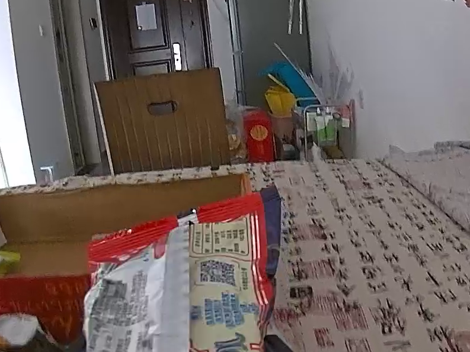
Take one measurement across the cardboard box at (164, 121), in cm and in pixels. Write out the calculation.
Actual span ≈ 37.1 cm
Opposite edges: (103, 129), (224, 115)
Span in the image = √((224 - 103)² + (129 - 115)²) = 122 px
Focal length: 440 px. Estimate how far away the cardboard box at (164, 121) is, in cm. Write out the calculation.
Distance from the camera = focal length · actual span / span in the image = 440 · 37.1 / 122 = 133.8 cm
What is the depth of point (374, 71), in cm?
158.9
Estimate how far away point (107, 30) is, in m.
4.47
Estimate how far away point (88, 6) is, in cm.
401.0
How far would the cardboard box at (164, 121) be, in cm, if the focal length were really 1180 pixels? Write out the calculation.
Distance from the camera = focal length · actual span / span in the image = 1180 · 37.1 / 122 = 358.8 cm
